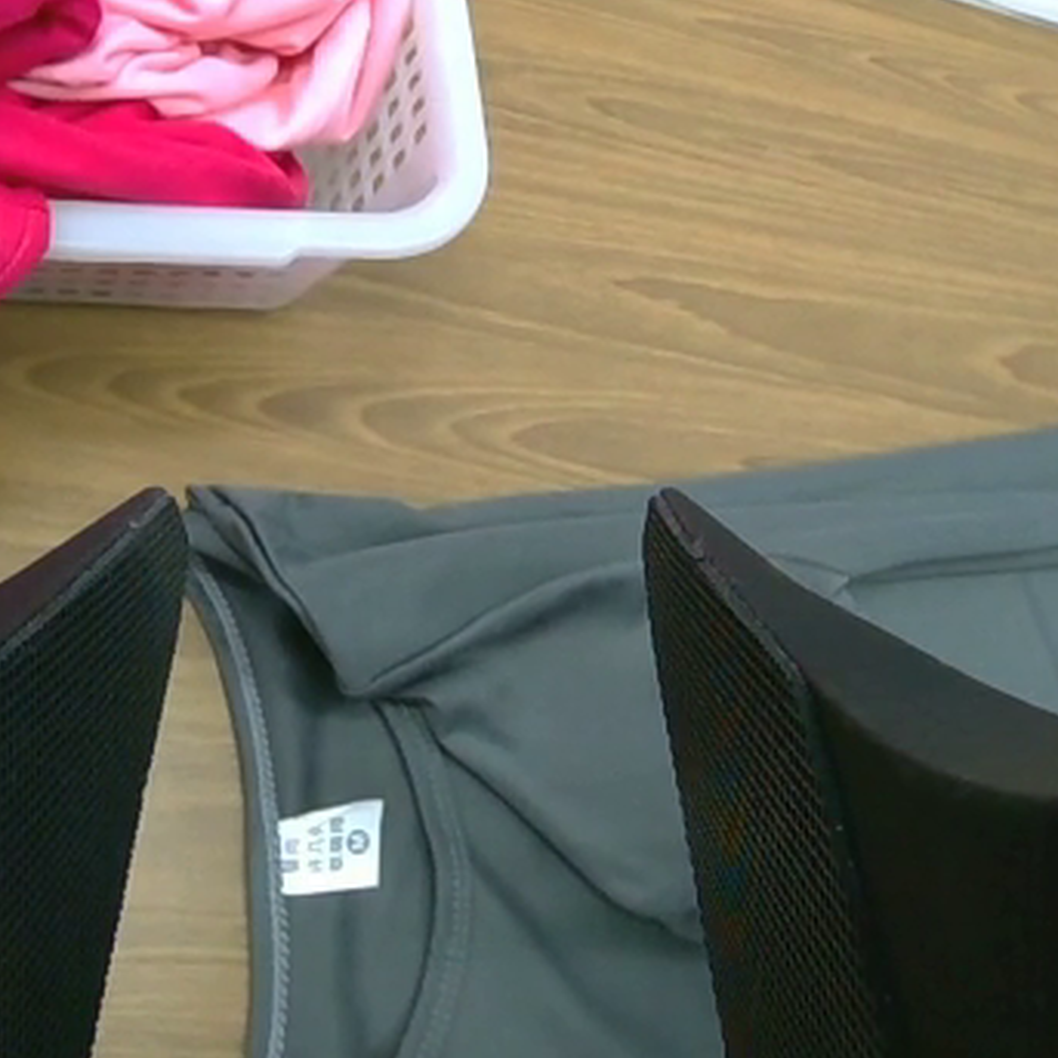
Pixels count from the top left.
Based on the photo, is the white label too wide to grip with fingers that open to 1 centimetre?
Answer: Yes.
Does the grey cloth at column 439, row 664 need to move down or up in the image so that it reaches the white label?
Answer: Down.
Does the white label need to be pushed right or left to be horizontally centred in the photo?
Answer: Right.
